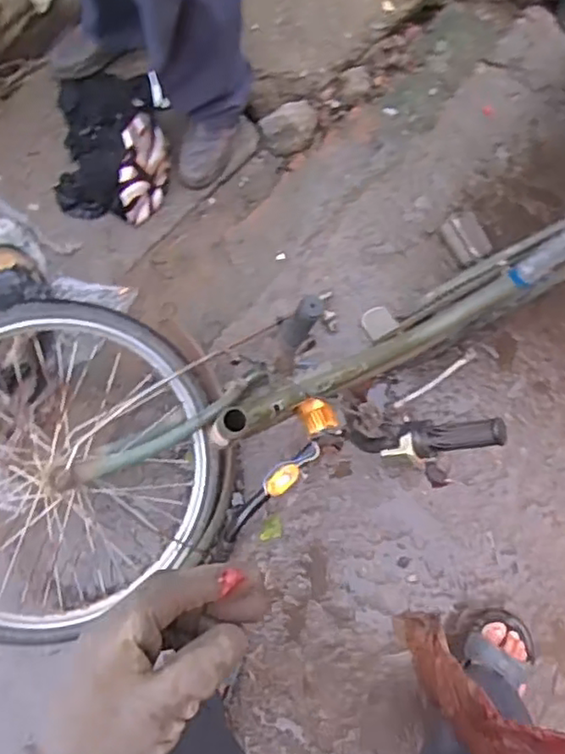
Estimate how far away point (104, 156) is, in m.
1.248
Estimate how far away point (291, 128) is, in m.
1.337
